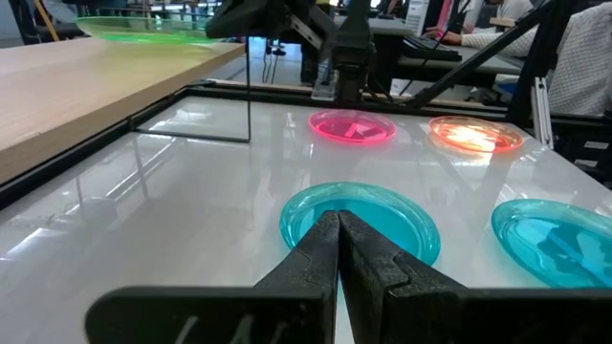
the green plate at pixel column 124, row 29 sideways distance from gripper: Left 22.6 cm
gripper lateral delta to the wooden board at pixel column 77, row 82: Left 17.6 cm
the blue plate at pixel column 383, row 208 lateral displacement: Right 7.2 cm
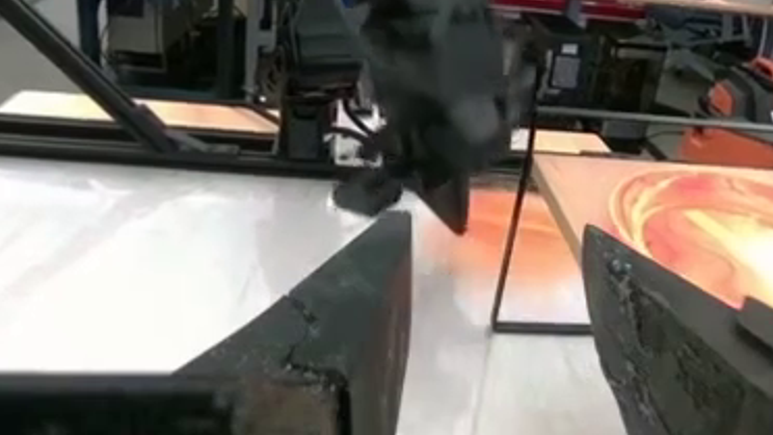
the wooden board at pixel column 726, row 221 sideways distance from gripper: Right 16.4 cm
